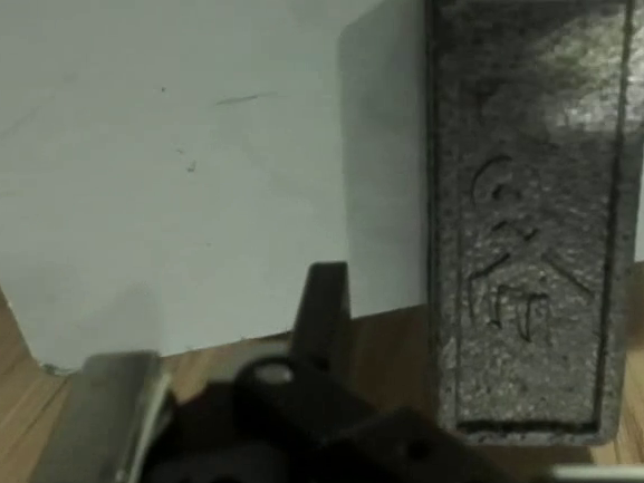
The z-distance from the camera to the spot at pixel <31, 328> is 0.267m.
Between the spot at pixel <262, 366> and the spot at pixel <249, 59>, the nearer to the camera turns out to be the spot at pixel <262, 366>.
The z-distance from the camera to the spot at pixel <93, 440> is 0.103m.
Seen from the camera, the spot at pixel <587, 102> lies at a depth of 0.187m.
